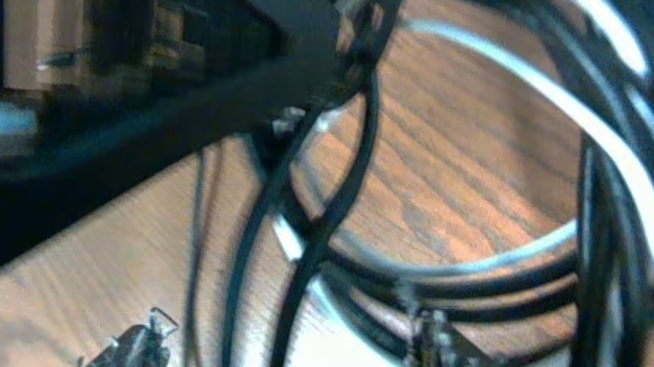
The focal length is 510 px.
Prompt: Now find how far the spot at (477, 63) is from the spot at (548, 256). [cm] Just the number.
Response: 10.1

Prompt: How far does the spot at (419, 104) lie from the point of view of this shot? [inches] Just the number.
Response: 10.7

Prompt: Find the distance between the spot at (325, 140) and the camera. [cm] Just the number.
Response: 28.2

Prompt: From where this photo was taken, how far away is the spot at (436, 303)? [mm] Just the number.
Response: 243

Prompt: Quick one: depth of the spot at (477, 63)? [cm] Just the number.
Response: 26.7

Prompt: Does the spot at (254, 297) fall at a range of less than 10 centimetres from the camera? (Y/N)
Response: N

